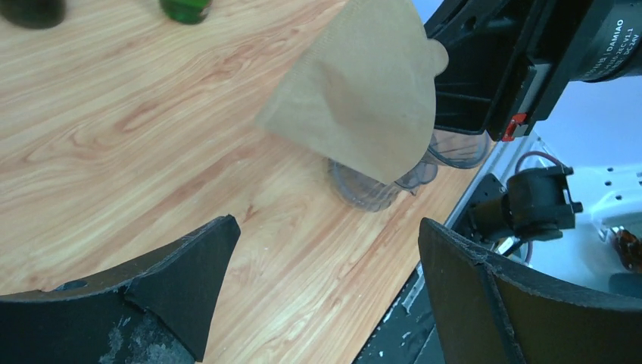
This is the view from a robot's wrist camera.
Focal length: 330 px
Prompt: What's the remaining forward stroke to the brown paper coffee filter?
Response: Roughly 7.1 centimeters

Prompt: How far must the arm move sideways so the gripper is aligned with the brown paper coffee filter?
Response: Right by 1.3 centimeters

